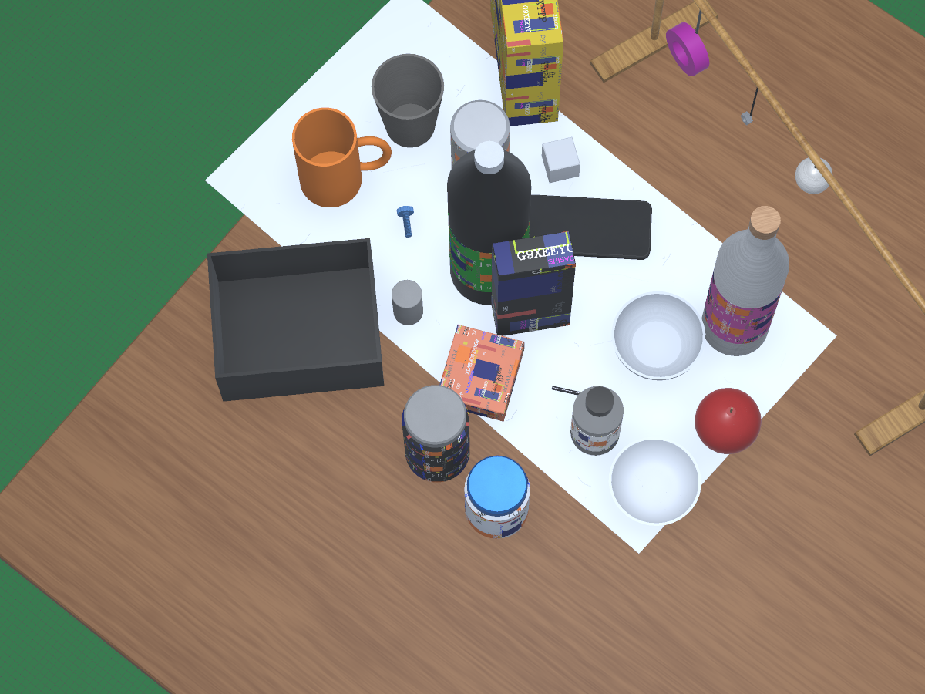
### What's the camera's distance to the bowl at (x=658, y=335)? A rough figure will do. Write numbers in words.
Two hundred fifty-nine centimetres

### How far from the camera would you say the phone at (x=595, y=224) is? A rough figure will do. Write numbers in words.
Two hundred sixty-three centimetres

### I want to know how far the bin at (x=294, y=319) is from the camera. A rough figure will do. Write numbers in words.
Two hundred sixty centimetres

